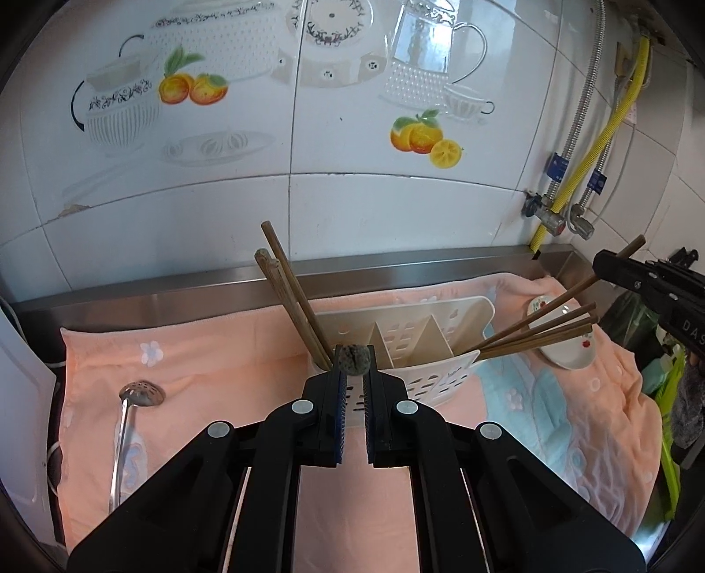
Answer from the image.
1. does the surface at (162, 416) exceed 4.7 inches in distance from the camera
yes
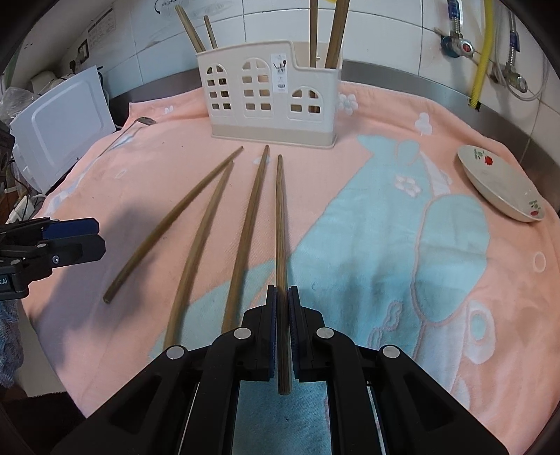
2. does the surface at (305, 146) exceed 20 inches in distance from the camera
no
